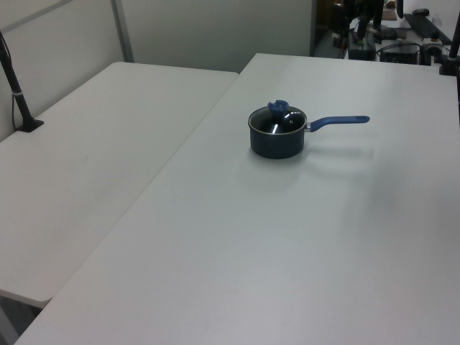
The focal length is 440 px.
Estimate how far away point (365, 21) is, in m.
1.075
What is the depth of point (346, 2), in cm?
99.9
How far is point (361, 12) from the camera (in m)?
1.036
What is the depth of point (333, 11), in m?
0.996
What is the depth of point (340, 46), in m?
1.048
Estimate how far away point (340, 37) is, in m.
1.036
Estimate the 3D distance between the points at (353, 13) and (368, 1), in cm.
6.2
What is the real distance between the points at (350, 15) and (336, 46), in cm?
7.5
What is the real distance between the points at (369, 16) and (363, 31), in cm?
3.6
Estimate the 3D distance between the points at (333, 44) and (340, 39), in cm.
1.9
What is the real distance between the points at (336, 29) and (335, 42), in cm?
4.6
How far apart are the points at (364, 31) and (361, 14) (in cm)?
5.9
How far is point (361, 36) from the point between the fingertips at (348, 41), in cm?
4.4
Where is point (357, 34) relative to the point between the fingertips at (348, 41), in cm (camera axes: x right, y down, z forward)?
2.8, -2.5, 2.3
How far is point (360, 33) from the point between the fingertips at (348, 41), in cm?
4.4
